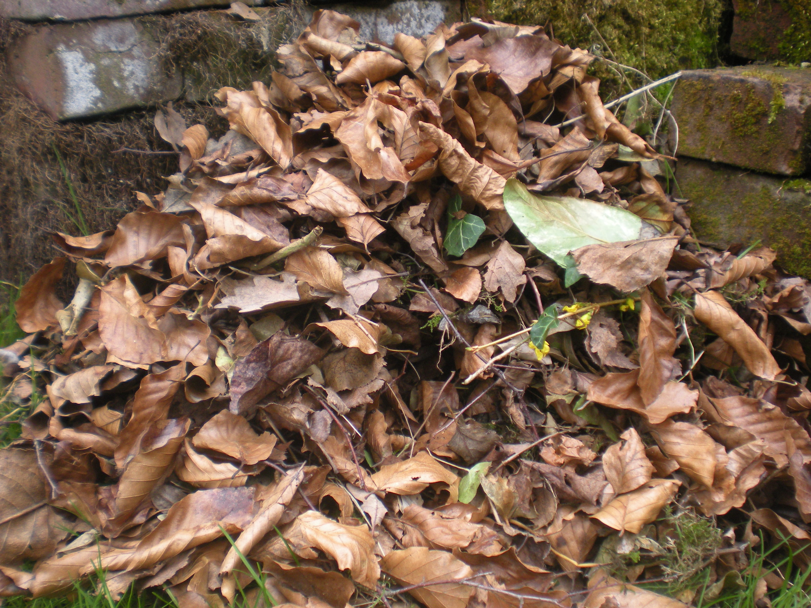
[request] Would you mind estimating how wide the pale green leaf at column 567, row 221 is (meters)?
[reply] 0.062 m
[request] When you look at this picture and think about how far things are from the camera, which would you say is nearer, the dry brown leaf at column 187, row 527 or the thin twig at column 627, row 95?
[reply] The dry brown leaf
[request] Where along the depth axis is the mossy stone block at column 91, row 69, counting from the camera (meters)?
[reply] 0.584 m
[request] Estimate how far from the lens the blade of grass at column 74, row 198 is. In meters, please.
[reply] 0.602 m
